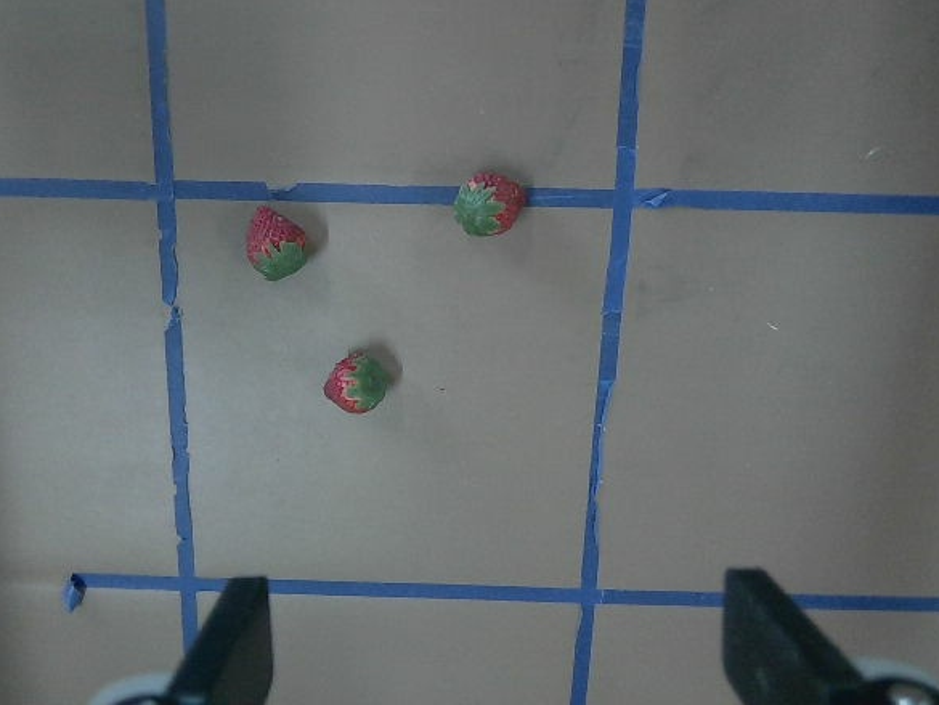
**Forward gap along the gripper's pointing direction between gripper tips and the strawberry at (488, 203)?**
About 21.4 cm, forward only.

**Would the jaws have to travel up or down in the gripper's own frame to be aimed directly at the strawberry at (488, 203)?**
The gripper should go up.

